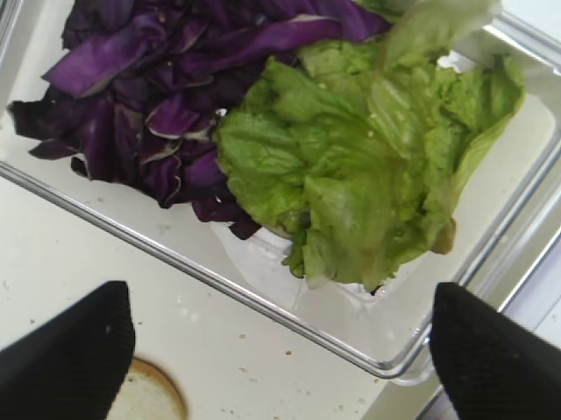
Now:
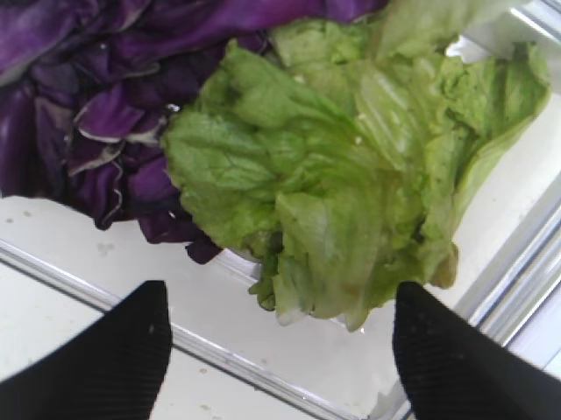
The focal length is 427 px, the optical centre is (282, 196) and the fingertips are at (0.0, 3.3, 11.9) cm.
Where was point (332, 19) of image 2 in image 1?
[347, 40]
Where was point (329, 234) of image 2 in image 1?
[348, 208]
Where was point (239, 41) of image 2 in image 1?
[276, 57]
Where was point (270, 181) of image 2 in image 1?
[299, 168]
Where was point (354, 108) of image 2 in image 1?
[367, 109]
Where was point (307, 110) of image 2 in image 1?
[329, 108]
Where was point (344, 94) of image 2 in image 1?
[358, 98]
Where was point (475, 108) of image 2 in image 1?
[467, 109]
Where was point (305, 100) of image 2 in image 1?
[327, 100]
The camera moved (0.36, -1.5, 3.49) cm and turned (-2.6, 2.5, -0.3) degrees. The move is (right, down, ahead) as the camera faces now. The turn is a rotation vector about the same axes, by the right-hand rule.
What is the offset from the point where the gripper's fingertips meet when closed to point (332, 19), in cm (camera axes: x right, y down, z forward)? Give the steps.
In image 1: (347, 40)
Lens distortion: small
With the camera's turn undone = (347, 40) rotated by (2.6, -2.5, 0.3) degrees = (330, 19)
Disparity in x = 330 − 332 = -2 px, too small to triangulate
Depth ≈ 13.9 cm
Right of the camera = (x − centre x) × depth / focal length = (332 − 282) × 13.9 / 427 = 1.6 cm
Down from the camera = (y − centre y) × depth / focal length = (19 − 196) × 13.9 / 427 = -5.8 cm
Offset = (right, down, depth) − fingertips = (1.6, -5.8, 13.9) − (0.0, 3.3, 11.9) = (1.6, -9.1, 2.0) cm
Would closing now pinch that exact spot? no
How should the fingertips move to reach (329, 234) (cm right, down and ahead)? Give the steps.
In image 1: (348, 208)
Lens distortion: small
With the camera's turn undone = (348, 208) rotated by (2.6, -2.5, 0.3) degrees = (329, 189)
Disparity in y = 189 − 234 = -45 px
Pixels from centre = 189 − 196 = -7 px
Depth = (focal length × move down − pixels from centre × move ahead) / disparity = (427 × (-1.5) − (-7) × 3.49) / (-45) = (-640.5 − (-24.43)) / (-45) = -616.07 / (-45) = 13.7 cm
Right of the camera = (x − centre x) × depth / focal length = (329 − 282) × 13.7 / 427 = 1.5 cm
Down from the camera = (y − centre y) × depth / focal length = (234 − 196) × 13.7 / 427 = 1.2 cm
Offset = (right, down, depth) − fingertips = (1.5, 1.2, 13.7) − (0.0, 3.3, 11.9) = (1.5, -2.1, 1.8) cm
Would closing now pinch that exact spot? no
